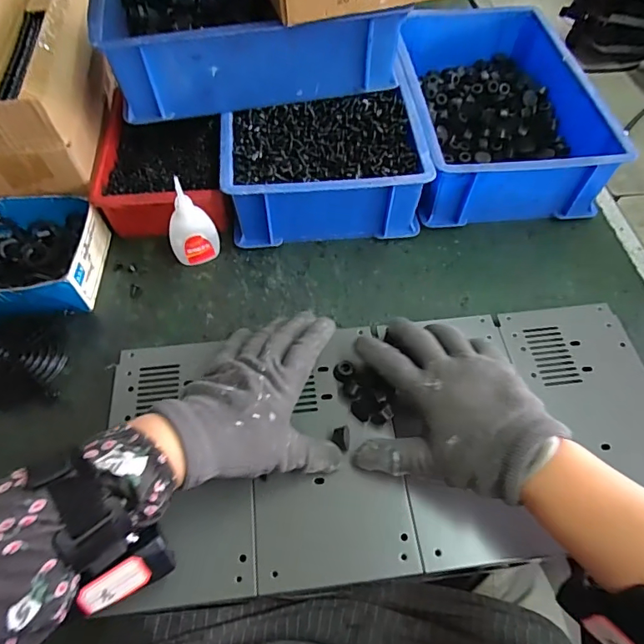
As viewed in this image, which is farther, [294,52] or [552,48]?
[552,48]

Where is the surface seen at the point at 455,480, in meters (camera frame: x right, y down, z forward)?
(0.091, 0.108, 0.322)

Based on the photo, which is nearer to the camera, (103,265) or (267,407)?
(267,407)

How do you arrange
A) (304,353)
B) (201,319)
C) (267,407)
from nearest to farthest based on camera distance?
(267,407) → (304,353) → (201,319)

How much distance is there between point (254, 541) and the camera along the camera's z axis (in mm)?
337

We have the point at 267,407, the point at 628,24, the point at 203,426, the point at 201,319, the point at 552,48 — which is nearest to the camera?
the point at 203,426

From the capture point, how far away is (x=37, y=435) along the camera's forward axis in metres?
0.388

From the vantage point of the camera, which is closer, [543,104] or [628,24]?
[543,104]

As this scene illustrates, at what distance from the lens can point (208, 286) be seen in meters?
0.473

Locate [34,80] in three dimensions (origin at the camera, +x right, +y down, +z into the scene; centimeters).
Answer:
(-27.6, -23.2, 45.2)

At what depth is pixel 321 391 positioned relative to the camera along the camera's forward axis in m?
0.400

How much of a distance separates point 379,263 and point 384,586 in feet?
1.132

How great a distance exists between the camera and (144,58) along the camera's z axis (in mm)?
420

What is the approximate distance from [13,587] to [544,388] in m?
0.390

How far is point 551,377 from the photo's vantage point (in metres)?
0.411

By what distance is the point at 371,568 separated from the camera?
0.332 m

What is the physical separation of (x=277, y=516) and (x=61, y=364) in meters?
0.236

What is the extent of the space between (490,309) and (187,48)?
0.371m

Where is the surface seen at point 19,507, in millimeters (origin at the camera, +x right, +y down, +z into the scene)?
(-155, 95, 241)

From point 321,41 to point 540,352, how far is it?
0.355 meters

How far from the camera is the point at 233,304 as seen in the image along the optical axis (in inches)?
18.15

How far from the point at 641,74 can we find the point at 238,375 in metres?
0.782

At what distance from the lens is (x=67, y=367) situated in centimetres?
41.8
